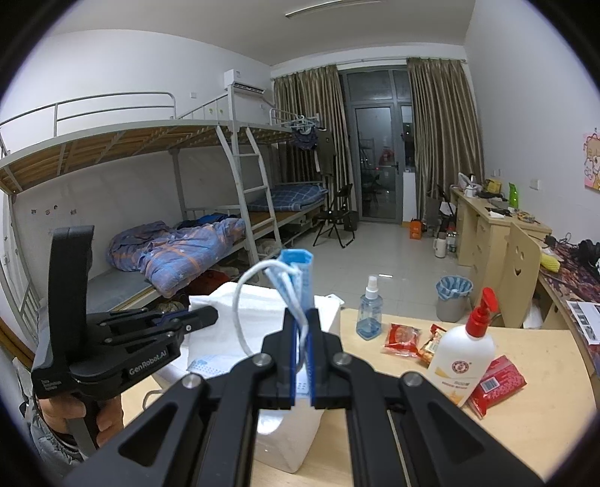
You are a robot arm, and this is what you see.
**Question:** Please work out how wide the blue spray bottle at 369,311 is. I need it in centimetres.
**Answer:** around 4.3 cm

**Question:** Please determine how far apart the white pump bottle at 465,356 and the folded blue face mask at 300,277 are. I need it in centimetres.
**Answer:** around 23.2 cm

